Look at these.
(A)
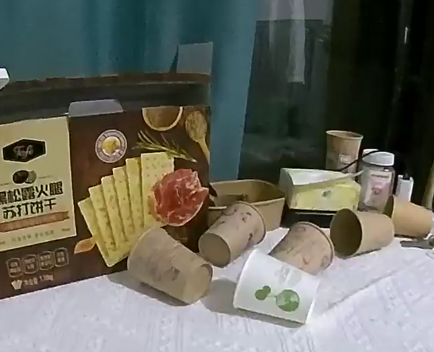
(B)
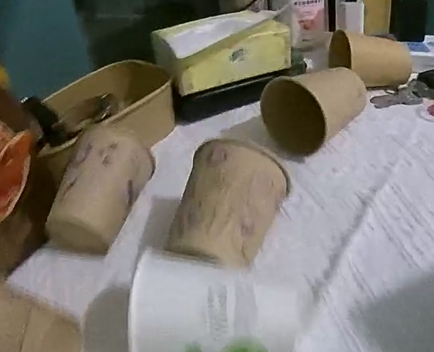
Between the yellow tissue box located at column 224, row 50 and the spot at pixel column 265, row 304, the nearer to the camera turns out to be the spot at pixel column 265, row 304.
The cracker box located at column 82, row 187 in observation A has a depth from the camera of twenty inches.
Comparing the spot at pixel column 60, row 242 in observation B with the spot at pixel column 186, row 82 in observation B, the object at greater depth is the spot at pixel column 186, row 82 in observation B.
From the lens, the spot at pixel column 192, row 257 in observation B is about ten inches away.
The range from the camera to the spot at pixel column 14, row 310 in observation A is seventeen inches.
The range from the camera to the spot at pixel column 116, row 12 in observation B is forty inches.
